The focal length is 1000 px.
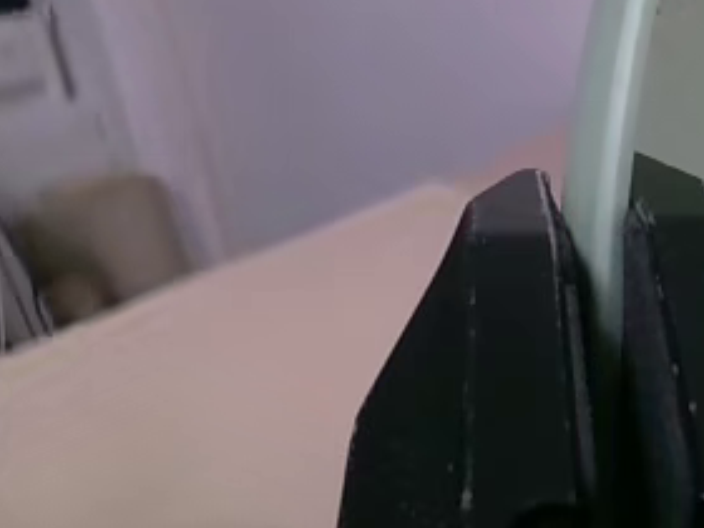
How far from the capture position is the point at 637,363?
0.231 feet

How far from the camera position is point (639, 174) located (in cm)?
7.8

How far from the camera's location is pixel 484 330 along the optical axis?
0.223 feet

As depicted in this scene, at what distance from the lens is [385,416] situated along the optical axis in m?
0.067

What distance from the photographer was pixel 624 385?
7.2 centimetres

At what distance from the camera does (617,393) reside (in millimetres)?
74

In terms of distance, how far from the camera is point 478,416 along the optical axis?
0.064 meters
